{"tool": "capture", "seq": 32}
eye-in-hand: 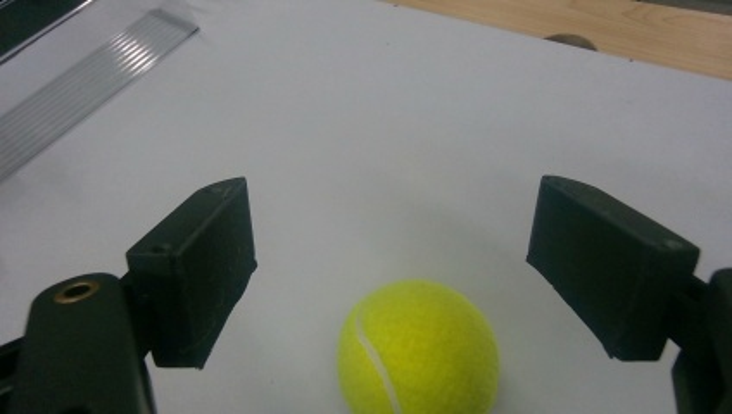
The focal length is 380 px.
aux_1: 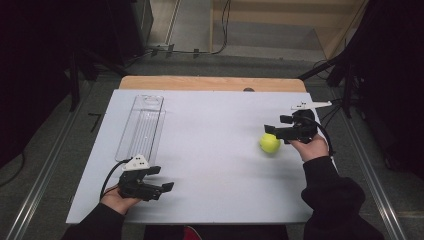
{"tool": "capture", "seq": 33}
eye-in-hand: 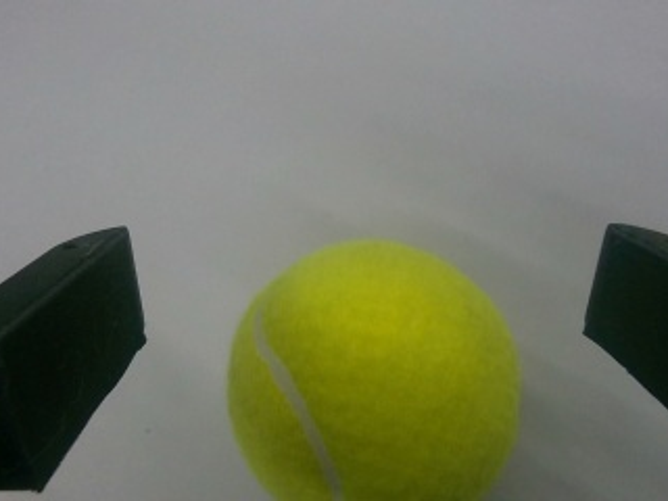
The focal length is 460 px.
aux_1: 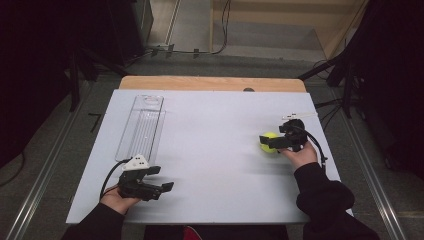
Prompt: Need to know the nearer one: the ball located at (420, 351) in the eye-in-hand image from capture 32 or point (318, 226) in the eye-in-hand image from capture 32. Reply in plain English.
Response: Looks like the ball located at (420, 351) in the eye-in-hand image from capture 32.

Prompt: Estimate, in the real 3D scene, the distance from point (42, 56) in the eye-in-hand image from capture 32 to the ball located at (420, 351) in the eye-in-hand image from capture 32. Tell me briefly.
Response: About 54.1 cm.

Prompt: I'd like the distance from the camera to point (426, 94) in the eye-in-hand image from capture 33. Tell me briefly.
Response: 18.7 cm or so.

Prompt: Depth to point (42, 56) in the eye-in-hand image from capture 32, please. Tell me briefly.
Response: Roughly 43.0 cm.

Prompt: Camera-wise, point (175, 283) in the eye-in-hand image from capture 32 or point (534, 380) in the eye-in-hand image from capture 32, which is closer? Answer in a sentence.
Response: I'd say point (175, 283) in the eye-in-hand image from capture 32.

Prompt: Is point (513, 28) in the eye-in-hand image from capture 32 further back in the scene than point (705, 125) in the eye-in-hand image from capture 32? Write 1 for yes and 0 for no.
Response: 1

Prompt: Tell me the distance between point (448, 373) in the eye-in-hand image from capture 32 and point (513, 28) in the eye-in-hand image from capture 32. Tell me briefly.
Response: approx 33.5 cm

